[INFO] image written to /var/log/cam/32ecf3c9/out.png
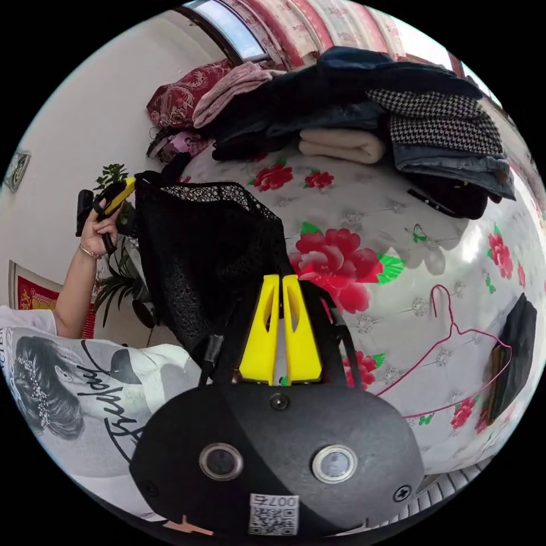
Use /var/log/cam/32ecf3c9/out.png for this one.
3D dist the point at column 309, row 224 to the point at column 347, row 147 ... 27.7 centimeters.
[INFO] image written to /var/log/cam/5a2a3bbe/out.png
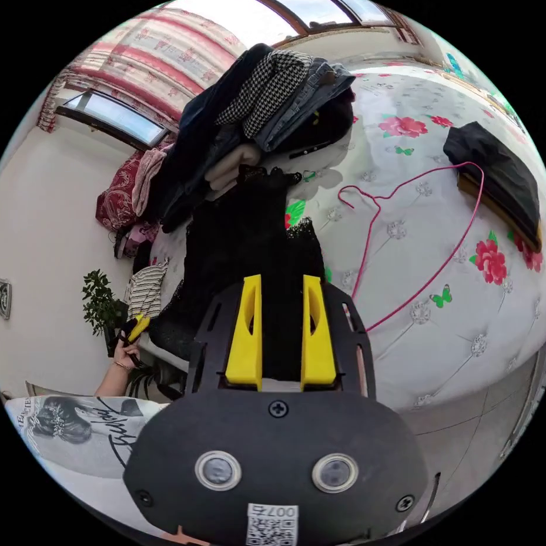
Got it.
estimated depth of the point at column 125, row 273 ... 122.9 centimeters.
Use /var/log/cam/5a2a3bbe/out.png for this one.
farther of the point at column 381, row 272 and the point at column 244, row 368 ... The point at column 381, row 272.
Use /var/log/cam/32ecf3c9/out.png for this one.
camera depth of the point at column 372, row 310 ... 27.5 centimeters.
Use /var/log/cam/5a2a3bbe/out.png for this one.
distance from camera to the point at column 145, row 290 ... 69.3 centimeters.
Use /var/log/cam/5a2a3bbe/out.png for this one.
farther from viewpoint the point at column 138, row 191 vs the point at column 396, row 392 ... The point at column 138, row 191.
